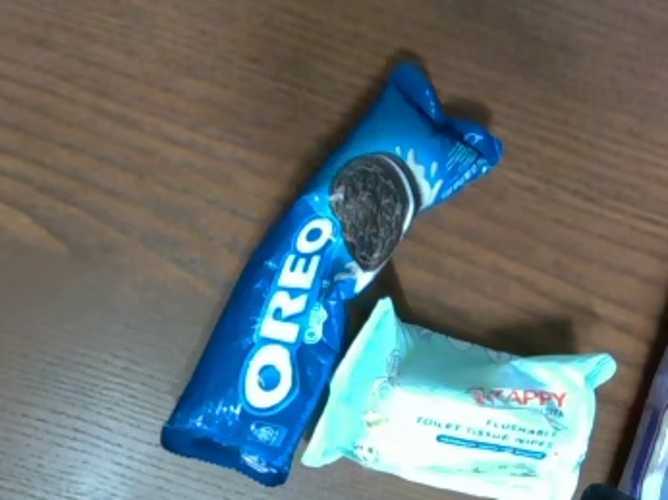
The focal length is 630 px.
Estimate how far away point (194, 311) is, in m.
0.294
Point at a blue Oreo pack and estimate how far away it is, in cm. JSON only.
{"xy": [414, 153], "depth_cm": 26.2}
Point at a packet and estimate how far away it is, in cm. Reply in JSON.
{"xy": [452, 414], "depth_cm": 26.1}
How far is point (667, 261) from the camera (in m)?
0.296
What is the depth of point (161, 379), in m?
0.295
